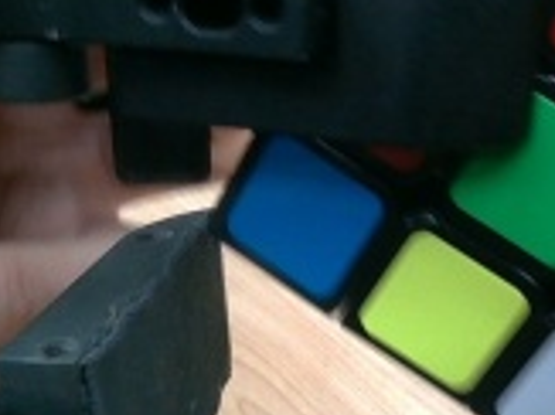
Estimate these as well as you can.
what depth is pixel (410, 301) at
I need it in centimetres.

Approximately 6.5 centimeters.

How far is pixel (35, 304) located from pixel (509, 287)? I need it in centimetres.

Approximately 7.5 centimeters.

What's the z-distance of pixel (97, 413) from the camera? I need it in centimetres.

Approximately 8.4 centimeters.

